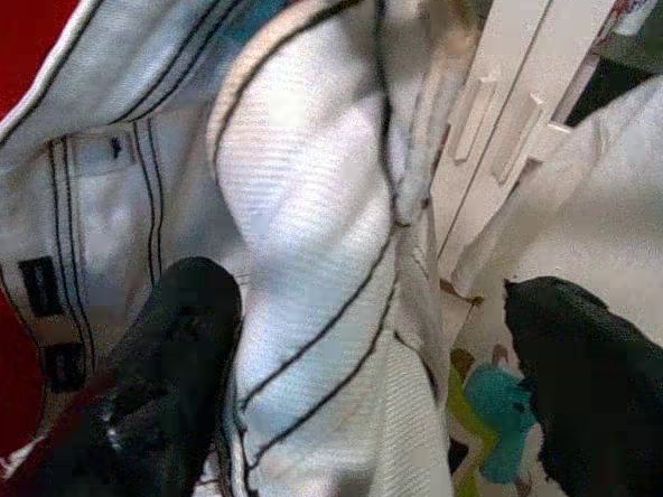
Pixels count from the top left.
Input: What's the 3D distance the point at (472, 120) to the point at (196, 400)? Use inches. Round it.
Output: 24 in
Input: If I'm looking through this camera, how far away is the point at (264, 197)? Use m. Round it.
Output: 0.06 m
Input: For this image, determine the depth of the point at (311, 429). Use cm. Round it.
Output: 7 cm
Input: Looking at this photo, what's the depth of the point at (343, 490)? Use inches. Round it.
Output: 3 in
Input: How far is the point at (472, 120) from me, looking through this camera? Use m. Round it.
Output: 0.61 m
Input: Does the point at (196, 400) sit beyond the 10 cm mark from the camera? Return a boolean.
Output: false
